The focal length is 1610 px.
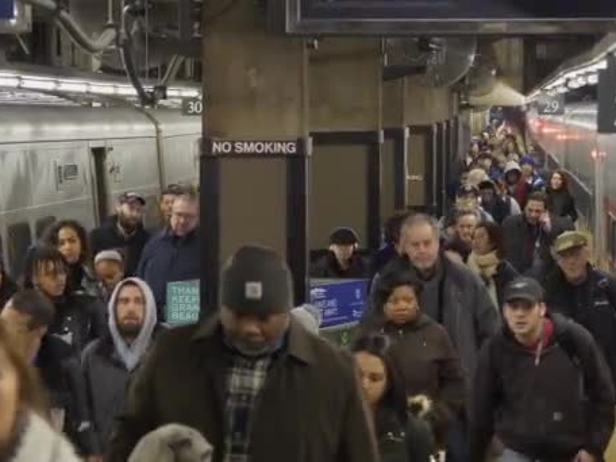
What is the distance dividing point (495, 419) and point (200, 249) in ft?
10.9

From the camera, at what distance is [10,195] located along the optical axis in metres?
12.1

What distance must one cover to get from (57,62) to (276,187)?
1655 centimetres

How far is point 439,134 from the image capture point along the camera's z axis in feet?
98.2

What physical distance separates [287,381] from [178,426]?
0.33 metres

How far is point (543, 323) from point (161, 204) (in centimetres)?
538

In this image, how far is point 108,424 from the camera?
6.52 metres

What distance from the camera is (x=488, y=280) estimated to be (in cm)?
912

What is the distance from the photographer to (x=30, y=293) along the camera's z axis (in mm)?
6309

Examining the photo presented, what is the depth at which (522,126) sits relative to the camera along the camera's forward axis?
65.7 metres

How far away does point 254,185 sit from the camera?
31.4 ft

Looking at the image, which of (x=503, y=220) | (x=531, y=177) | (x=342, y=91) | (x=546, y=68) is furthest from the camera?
(x=546, y=68)

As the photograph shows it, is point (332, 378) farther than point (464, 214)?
No

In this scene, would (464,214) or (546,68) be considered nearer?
(464,214)

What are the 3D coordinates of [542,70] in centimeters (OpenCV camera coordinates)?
(664, -453, 4567)

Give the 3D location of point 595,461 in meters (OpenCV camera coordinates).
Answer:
(1.17, 0.94, 6.59)

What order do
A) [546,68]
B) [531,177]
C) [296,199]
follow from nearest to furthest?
[296,199]
[531,177]
[546,68]

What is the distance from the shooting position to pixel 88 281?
9.12 meters

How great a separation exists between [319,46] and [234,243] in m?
7.24

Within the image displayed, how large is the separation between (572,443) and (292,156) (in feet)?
11.2

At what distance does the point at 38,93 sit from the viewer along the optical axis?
15.5m

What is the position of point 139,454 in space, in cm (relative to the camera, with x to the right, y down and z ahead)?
(-40, 53, 382)

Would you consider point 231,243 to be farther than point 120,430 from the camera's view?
Yes
